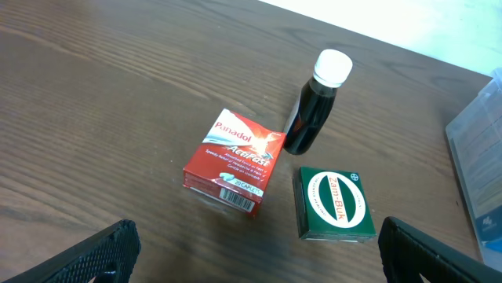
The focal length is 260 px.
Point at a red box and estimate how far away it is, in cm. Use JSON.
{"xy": [229, 168], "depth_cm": 22.3}
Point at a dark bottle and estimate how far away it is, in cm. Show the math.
Location: (312, 106)
Endpoints: (290, 153), (339, 52)
Span in the image = √((339 − 290)² + (153 − 52)²) = 112 px
Actual span ≈ 11.4 cm
Depth = focal length × actual span / span in the image = 260 × 11.4 / 112 = 26.5 cm
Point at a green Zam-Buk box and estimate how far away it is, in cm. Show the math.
Location: (333, 216)
Endpoints: (296, 203), (366, 203)
Span in the image = 366 − 296 = 70 px
Actual span ≈ 6.5 cm
Depth = focal length × actual span / span in the image = 260 × 6.5 / 70 = 24.1 cm
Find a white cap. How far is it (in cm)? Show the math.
Location: (333, 64)
Endpoints: (325, 85), (339, 52)
Span in the image = √((339 − 325)² + (85 − 52)²) = 36 px
Actual span ≈ 3.2 cm
Depth = focal length × actual span / span in the image = 260 × 3.2 / 36 = 23.1 cm
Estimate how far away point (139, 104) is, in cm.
28.8
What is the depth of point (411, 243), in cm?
7.7
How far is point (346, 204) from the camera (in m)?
0.231
